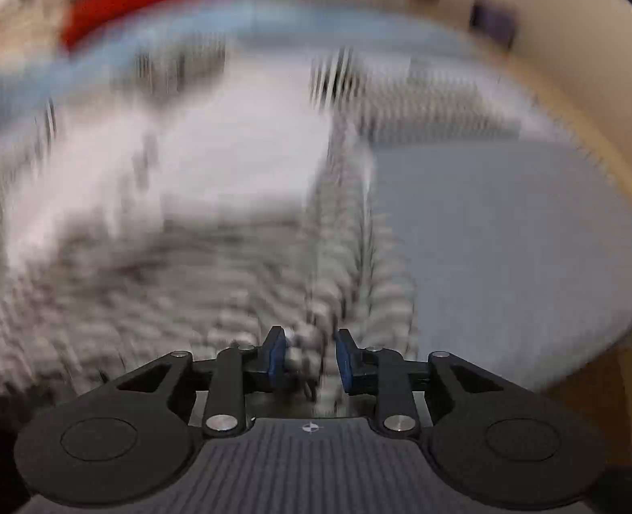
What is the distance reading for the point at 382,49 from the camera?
0.587 m

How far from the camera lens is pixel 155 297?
20.8 cm

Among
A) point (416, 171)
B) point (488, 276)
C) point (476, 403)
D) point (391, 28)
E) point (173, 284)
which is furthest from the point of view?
point (391, 28)

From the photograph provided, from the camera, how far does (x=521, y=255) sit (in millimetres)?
266

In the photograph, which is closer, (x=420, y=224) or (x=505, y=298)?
(x=505, y=298)

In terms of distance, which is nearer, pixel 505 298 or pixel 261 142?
pixel 505 298

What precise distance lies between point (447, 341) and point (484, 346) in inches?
1.41

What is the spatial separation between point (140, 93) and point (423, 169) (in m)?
0.492

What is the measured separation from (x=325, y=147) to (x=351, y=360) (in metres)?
0.285

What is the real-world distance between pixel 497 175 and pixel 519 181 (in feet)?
0.115

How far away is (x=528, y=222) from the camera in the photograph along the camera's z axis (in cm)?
29.2

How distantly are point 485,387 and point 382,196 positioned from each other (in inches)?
10.01

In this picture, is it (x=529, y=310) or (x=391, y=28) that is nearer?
(x=529, y=310)

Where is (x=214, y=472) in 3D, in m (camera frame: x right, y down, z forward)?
(-0.018, 0.038, 0.041)

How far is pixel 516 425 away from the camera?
0.047 metres

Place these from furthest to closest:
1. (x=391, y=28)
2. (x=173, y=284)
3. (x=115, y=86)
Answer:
(x=391, y=28), (x=115, y=86), (x=173, y=284)

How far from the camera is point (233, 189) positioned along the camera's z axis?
0.289 metres

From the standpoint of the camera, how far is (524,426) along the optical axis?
0.152 ft

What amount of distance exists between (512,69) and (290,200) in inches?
34.29

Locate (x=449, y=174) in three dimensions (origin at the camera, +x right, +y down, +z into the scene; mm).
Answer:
(160, -100, 330)

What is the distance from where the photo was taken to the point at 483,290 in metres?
0.243

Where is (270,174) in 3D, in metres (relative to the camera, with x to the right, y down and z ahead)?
(-0.047, -0.085, 0.303)

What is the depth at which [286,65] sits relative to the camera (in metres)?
0.500
